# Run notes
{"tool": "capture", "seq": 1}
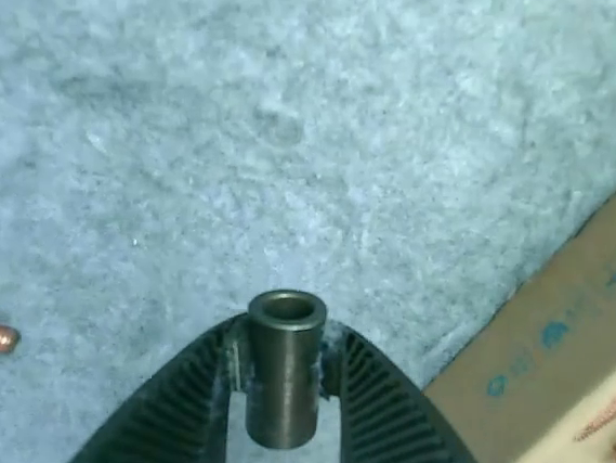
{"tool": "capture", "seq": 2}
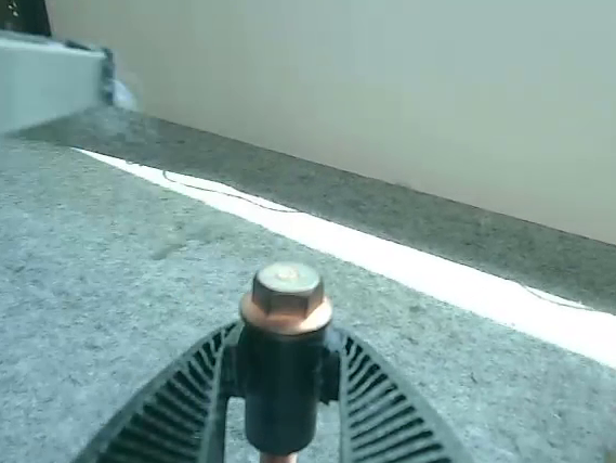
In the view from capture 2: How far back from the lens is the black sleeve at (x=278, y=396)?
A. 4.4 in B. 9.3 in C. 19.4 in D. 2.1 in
A
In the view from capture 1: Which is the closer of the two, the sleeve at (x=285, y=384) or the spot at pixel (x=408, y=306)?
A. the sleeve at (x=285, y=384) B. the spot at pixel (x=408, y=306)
A
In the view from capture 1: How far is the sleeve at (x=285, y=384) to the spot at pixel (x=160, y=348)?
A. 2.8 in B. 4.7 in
A
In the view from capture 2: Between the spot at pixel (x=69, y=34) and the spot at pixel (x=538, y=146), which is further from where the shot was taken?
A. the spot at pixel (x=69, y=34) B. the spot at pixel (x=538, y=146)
A
